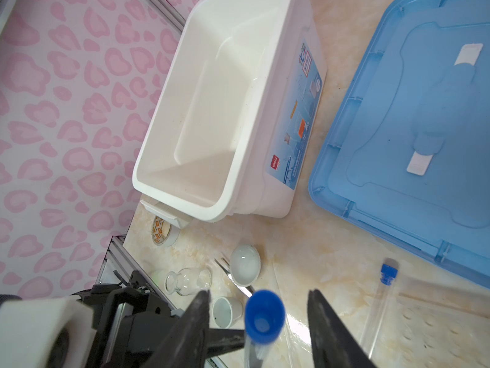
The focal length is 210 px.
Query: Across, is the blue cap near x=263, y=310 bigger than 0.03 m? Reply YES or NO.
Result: NO
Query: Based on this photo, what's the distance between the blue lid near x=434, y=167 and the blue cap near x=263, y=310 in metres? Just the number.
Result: 0.274
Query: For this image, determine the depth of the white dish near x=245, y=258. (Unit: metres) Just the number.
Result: 0.361
